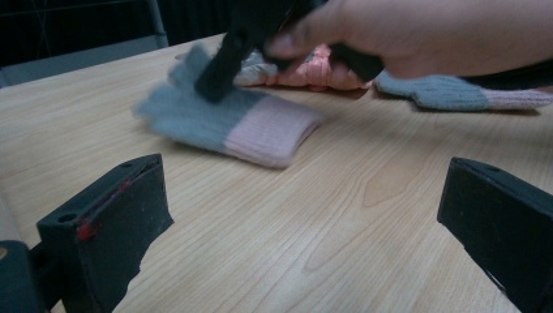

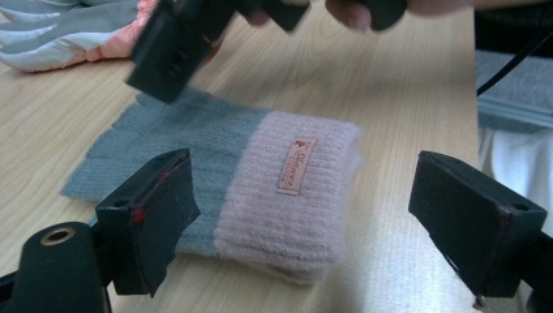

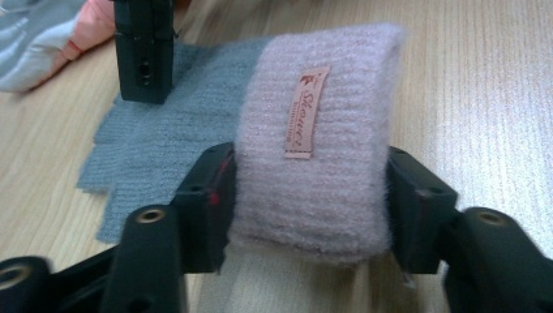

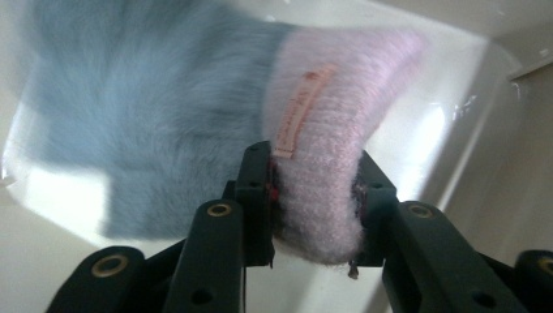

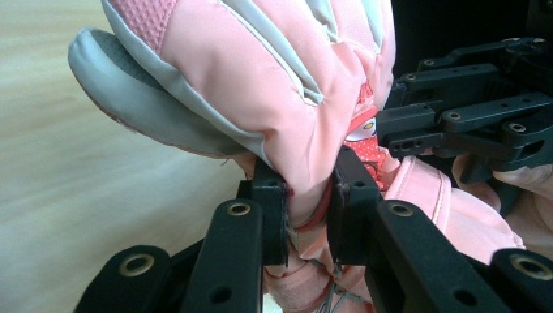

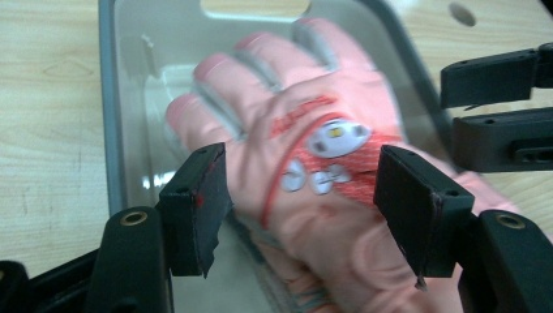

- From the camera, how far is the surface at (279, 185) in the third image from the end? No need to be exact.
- About 0.09m
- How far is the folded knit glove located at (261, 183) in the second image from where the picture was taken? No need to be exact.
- About 0.13m
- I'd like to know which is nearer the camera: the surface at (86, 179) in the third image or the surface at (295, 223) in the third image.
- The surface at (295, 223) in the third image
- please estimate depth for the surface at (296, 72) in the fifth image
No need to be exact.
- About 0.08m
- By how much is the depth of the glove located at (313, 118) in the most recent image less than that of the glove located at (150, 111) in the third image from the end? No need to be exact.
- 0.03m
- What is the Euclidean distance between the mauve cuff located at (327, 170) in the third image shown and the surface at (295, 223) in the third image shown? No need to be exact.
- About 0.02m
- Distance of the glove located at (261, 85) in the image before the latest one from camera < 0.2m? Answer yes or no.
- Yes
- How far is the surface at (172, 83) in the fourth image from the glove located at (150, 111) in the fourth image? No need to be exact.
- About 0.02m
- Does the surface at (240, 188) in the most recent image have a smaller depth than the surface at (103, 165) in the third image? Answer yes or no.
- Yes
